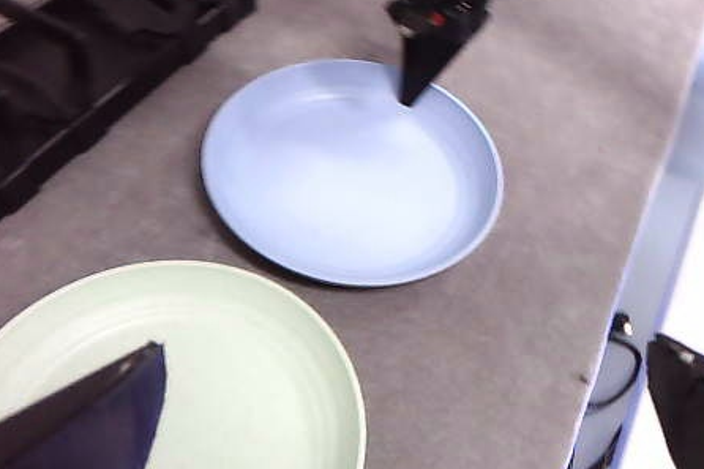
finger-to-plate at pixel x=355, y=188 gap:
363mm
